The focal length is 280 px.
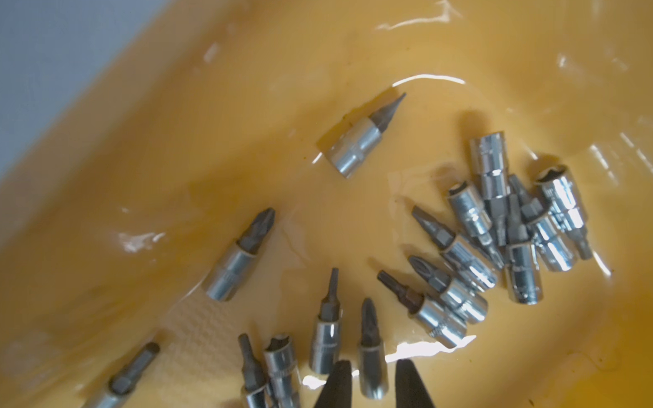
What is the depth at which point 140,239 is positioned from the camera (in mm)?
101

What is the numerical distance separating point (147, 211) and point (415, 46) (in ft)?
0.34

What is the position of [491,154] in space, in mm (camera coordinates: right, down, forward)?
(55, -15, 89)

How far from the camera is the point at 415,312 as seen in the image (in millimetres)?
97

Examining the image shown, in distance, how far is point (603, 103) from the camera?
8.2 cm

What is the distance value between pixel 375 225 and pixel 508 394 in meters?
0.09

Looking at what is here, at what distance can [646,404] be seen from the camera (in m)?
0.09

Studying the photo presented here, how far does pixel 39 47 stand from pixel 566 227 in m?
0.19

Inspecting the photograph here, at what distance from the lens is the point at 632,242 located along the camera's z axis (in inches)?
3.66

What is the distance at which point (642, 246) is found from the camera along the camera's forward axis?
0.09m

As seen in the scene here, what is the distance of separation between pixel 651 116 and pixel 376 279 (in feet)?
0.32

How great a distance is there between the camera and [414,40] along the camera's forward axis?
0.09 m

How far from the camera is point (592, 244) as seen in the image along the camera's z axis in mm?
99

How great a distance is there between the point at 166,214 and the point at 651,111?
156 mm

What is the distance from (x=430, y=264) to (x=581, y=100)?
0.232 feet

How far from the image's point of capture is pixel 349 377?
0.09 m

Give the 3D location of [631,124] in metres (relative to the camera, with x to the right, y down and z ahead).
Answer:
(0.096, -0.024, 0.080)

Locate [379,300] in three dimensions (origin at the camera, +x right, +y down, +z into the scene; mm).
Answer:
(20, 33, 103)
